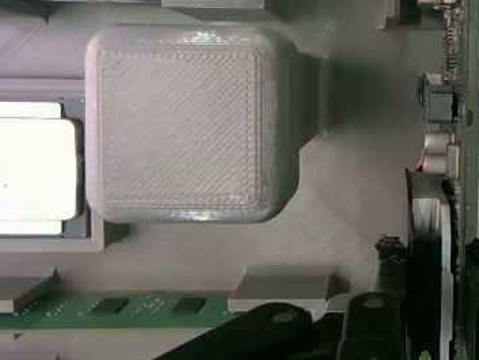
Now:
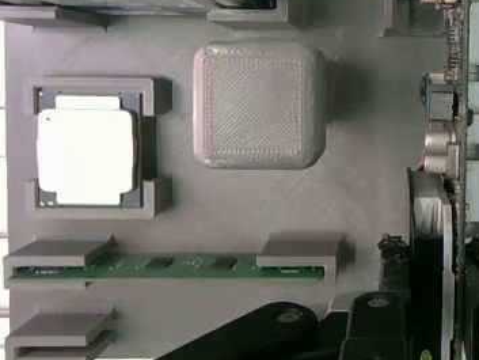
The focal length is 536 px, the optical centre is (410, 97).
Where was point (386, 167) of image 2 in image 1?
[386, 187]
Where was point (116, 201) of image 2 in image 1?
[56, 230]
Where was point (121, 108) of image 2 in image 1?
[62, 116]
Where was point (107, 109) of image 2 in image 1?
[45, 117]
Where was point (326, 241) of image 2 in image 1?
[315, 276]
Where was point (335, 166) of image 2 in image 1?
[326, 185]
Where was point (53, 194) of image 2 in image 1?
out of view
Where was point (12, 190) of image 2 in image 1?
out of view
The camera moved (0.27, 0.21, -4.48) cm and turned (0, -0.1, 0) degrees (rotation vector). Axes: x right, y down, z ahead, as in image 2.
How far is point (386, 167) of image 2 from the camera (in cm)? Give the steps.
Same point in image 1: (386, 187)
Lens distortion: small
Without the rotation = (386, 187) rotated by (0, 0.1, 0) degrees = (387, 187)
Disparity in y = 187 - 167 = 20 px
Pixels from centre = 187 - 97 = 90 px
Depth = (focal length * move down - pixels from centre * move ahead) / disparity = (536 * 0.21 - 90 * (-4.48)) / 20 = (112.56 - (-403.2)) / 20 = 515.76 / 20 = 25.8 cm
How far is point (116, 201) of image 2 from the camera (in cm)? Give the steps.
Same point in image 1: (56, 230)
Lens distortion: too large to triangulate
Depth by eye: about 24.2 cm
